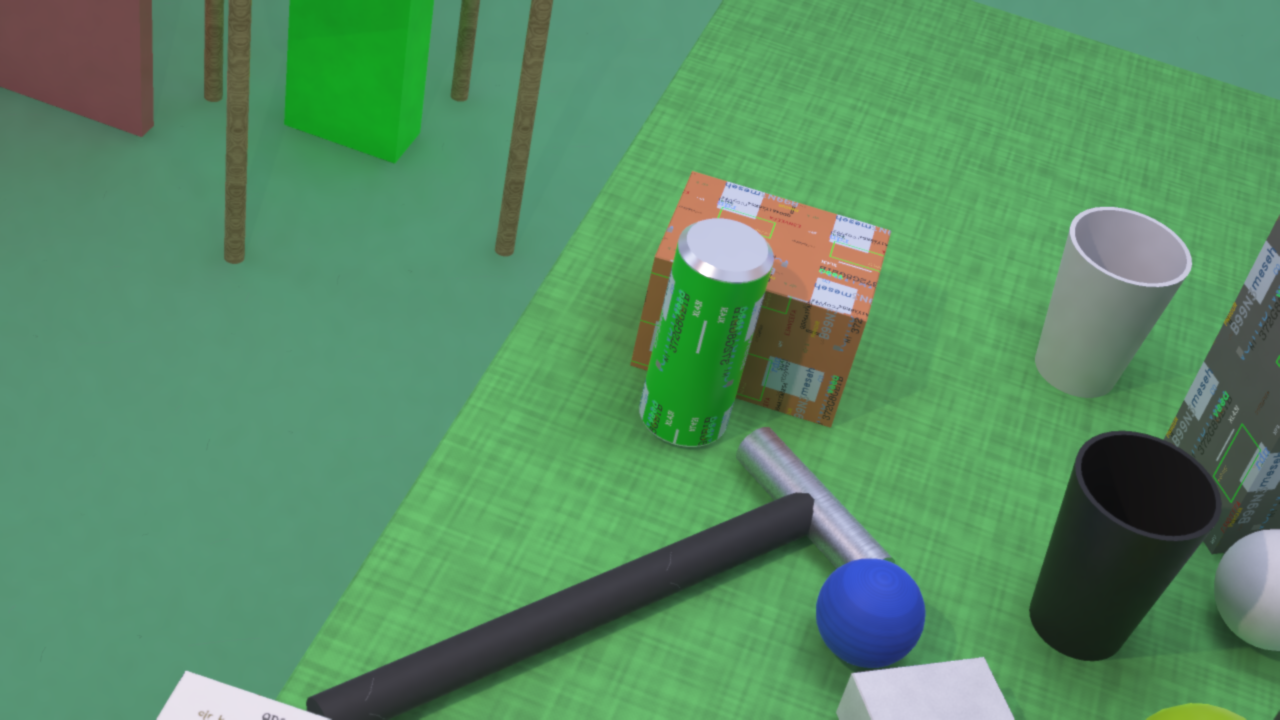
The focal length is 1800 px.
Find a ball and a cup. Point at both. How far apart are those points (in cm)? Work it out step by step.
Ball: pixel (870, 613), depth: about 90.9 cm
Cup: pixel (1107, 303), depth: about 107.9 cm
Gap across the image: about 23.0 cm
Depth gap = 107.9 - 90.9 = 17.0 cm
Distance = sqrt(gap across the image^2 + depth gap^2) = sqrt(23.0^2 + 17.0^2) = 28.6 cm
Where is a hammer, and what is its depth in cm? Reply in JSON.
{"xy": [617, 589], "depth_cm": 92.5}
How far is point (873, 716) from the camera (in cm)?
88.0
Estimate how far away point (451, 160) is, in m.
2.721
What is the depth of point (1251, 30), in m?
3.453
